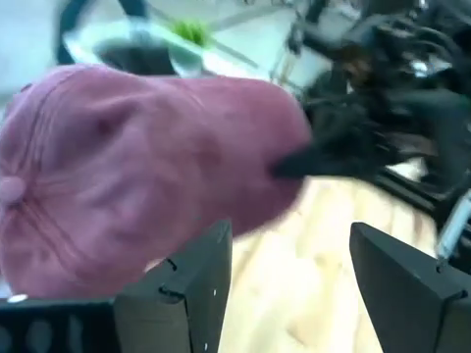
To line the gripper up with the hat at (136, 155), it should move 88 mm to the left and 4 mm up.
Measured from the camera, the hat at (136, 155) is 189 mm away.
